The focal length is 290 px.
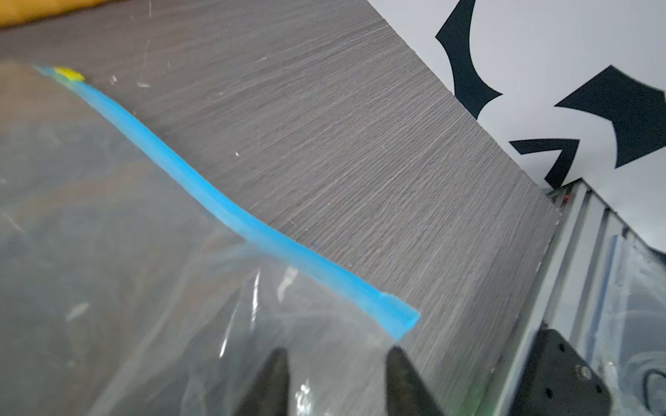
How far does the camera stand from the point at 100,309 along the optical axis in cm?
14.7

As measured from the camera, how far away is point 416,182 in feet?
0.88

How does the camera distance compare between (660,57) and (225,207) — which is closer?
(225,207)

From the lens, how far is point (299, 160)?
225mm

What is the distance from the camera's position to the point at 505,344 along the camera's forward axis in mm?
238

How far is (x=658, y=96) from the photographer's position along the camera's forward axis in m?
0.28

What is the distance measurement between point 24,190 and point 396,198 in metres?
0.24

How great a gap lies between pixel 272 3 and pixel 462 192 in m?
0.26

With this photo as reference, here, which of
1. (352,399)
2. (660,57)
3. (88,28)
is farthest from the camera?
(660,57)

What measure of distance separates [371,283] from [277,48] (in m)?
0.21

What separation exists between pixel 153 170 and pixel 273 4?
0.21 m

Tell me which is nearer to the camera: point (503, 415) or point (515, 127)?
point (503, 415)

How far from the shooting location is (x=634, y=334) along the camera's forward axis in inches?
11.25

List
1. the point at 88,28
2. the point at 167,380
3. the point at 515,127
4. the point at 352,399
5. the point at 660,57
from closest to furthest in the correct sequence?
the point at 167,380 < the point at 352,399 < the point at 88,28 < the point at 660,57 < the point at 515,127

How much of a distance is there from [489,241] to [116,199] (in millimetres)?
300

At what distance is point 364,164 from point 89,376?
0.21 metres

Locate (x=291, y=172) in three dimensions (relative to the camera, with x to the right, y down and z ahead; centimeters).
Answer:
(-3.1, -2.6, 21.9)

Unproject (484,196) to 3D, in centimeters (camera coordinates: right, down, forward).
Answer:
(15.7, -1.2, 29.9)

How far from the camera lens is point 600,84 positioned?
1.008 ft

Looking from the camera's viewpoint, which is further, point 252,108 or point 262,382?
point 252,108

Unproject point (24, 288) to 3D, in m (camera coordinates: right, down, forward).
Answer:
(-0.149, 0.036, 0.138)

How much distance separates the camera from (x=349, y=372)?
183 millimetres

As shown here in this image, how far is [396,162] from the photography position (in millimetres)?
268
